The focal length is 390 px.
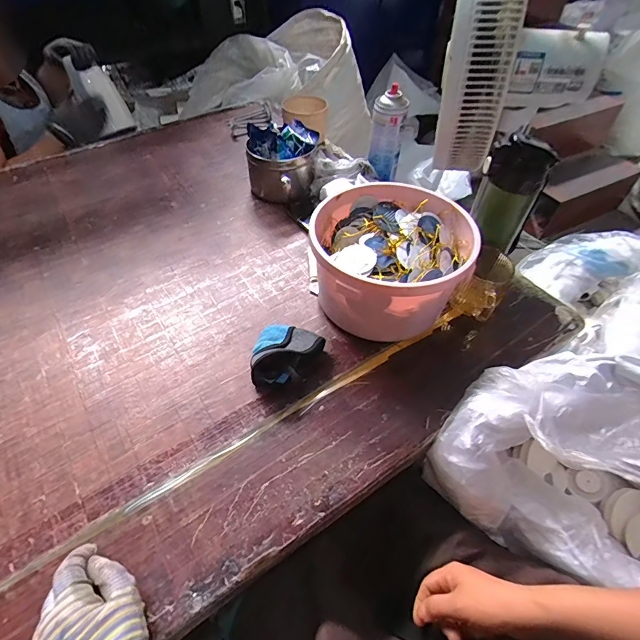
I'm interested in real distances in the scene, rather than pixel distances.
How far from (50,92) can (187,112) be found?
1.506 feet

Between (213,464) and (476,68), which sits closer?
(213,464)

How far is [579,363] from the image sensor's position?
1.600 feet

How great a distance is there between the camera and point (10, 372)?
0.539 meters

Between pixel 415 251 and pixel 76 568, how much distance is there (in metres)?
0.503

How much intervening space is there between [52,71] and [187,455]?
1.390 meters

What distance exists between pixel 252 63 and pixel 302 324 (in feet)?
3.868

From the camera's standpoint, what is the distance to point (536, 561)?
501 millimetres

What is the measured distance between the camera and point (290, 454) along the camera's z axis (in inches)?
18.43

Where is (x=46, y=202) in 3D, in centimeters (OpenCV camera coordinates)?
(-54.6, -23.4, 78.4)

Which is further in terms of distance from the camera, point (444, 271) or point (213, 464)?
point (444, 271)

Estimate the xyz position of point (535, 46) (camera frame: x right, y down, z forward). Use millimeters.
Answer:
(353, -447, 643)

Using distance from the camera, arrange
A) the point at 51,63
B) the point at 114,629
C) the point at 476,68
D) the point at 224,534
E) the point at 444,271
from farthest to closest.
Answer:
the point at 51,63
the point at 476,68
the point at 444,271
the point at 224,534
the point at 114,629

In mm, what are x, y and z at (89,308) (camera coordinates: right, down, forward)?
(-360, -18, 616)

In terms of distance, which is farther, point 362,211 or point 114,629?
point 362,211

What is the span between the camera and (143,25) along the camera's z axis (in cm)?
158.1

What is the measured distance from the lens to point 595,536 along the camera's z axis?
46.6 cm

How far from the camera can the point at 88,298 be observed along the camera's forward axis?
0.629 meters

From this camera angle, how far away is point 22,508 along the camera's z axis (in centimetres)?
42.8

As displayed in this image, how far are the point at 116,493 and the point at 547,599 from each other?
457mm

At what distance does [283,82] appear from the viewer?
115.6 centimetres

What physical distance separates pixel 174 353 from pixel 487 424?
42.2 centimetres

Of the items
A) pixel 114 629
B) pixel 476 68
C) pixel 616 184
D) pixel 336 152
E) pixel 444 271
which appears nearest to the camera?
pixel 114 629
